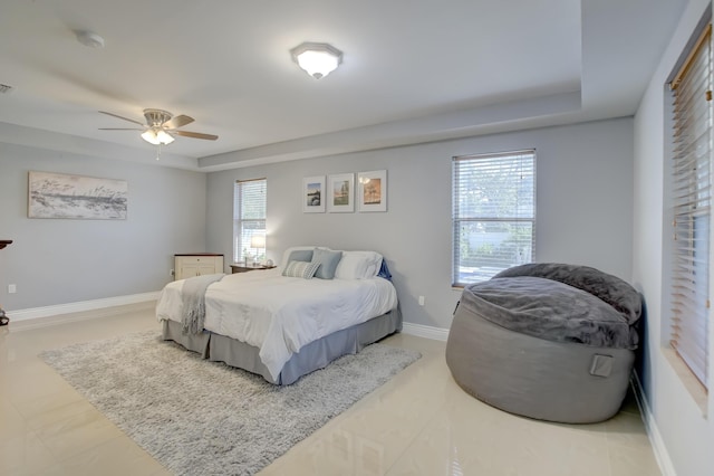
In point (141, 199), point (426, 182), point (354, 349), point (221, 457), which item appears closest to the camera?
point (221, 457)

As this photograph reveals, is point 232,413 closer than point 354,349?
Yes

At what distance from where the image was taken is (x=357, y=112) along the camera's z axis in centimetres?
377

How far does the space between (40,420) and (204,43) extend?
2.75 m

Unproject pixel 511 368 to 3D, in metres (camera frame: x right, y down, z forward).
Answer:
(1.09, 0.92, 2.51)

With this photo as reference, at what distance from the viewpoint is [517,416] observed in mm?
2486

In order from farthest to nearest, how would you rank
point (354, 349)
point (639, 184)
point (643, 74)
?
point (354, 349), point (639, 184), point (643, 74)

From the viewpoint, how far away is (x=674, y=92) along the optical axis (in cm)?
204

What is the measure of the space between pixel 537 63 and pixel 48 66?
3.72 meters

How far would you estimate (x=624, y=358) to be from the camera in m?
2.33

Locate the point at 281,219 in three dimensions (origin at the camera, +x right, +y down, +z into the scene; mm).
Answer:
(-1221, -299, 5758)

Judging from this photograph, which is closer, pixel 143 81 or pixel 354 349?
pixel 143 81

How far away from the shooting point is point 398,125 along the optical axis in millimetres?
4039

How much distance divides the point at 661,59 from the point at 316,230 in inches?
163

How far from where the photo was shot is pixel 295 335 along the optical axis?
2.90 m

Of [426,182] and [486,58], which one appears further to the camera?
[426,182]

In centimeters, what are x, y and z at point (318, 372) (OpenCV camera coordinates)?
(-34, 120, 317)

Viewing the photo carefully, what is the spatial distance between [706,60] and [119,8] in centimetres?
299

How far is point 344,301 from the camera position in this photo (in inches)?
138

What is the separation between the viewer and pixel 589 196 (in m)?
3.43

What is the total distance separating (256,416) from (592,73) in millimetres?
3257

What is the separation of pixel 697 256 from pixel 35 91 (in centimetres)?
503

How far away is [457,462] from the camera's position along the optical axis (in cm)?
200
